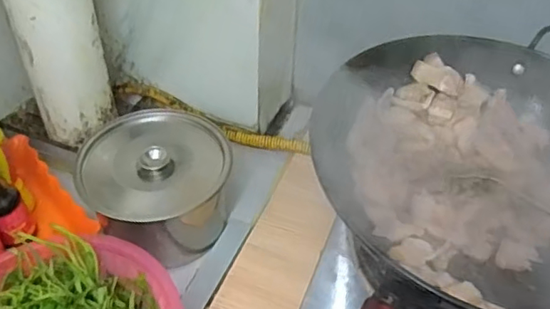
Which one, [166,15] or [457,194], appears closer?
[457,194]

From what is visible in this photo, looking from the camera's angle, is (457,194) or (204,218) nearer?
(457,194)

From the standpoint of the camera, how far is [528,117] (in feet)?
2.160

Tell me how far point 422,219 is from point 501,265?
0.087 meters

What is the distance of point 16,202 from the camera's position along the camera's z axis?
29.10 inches

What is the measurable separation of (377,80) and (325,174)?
0.453 ft

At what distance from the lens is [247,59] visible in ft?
2.771

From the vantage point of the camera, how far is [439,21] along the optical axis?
0.812m

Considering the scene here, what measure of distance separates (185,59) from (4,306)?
17.94 inches

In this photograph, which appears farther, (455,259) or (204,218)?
(204,218)

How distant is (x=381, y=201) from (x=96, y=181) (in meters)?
0.373

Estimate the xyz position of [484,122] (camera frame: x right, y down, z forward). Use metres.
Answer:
(0.241, -0.036, 0.653)

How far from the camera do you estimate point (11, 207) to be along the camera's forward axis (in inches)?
28.97

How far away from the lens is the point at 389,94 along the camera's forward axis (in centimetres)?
64.6

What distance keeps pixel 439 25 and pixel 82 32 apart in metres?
0.501

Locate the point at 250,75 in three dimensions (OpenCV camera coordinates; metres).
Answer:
(-0.037, -0.121, 0.863)

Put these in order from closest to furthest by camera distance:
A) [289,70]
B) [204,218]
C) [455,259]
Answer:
[455,259], [204,218], [289,70]

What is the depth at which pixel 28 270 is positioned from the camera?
66.1 cm

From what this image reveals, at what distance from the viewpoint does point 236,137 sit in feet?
3.076

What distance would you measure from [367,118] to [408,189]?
93mm

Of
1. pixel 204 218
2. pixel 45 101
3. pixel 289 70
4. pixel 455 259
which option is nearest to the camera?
pixel 455 259

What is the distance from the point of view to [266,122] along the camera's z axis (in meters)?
0.925

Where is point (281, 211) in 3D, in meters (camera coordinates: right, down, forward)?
(0.010, 0.084, 0.841)
